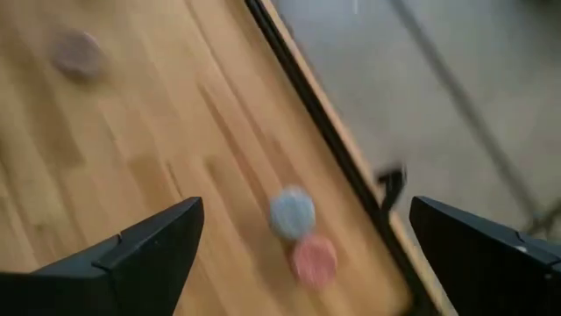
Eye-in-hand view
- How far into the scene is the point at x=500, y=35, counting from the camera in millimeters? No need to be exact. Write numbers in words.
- one thousand eight hundred ninety-nine millimetres
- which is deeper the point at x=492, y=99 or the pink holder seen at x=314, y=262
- the point at x=492, y=99
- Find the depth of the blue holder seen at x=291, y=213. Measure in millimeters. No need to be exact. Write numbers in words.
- three hundred seventy-six millimetres
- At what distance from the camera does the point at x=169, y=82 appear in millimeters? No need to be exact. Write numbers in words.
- four hundred twenty-eight millimetres
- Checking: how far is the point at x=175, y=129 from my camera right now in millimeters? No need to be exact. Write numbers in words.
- four hundred twelve millimetres
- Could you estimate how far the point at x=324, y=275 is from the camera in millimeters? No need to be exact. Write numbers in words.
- three hundred seventy-one millimetres
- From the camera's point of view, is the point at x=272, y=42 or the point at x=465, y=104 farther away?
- the point at x=465, y=104
